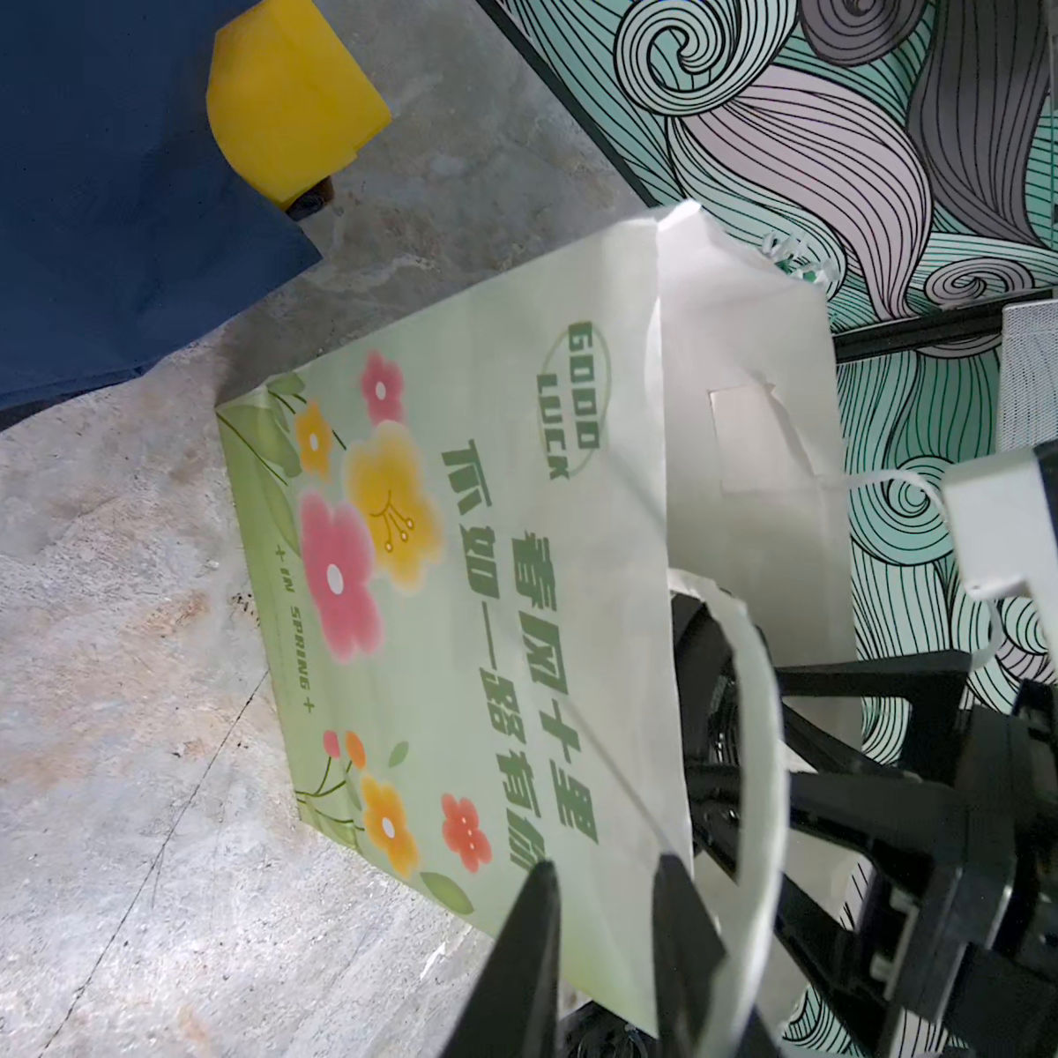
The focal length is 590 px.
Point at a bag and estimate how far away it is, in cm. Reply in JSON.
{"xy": [471, 504], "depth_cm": 17.1}
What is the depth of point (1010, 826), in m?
0.139
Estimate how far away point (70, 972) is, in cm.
24.7
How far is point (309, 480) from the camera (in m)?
0.240
